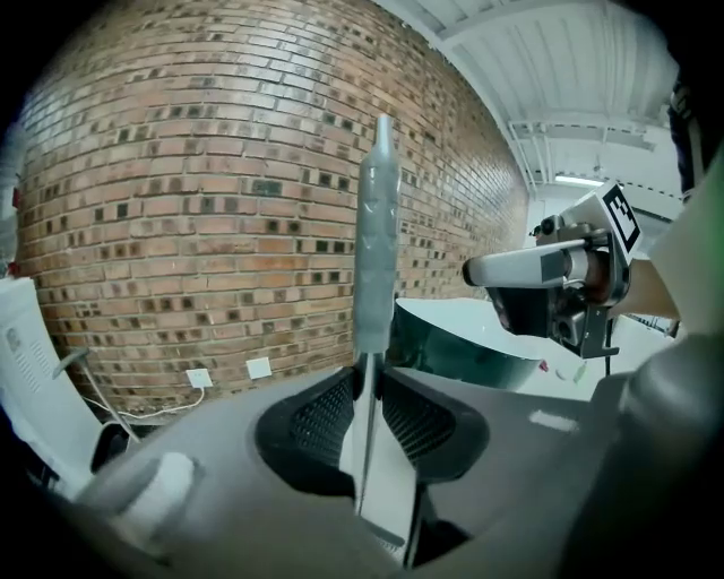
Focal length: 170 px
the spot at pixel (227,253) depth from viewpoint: 43.8 centimetres
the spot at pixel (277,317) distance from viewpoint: 58.4 centimetres
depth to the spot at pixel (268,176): 43.6 centimetres
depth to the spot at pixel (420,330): 55.4 centimetres
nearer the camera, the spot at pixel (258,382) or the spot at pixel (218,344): the spot at pixel (218,344)
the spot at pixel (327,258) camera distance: 63.0 centimetres
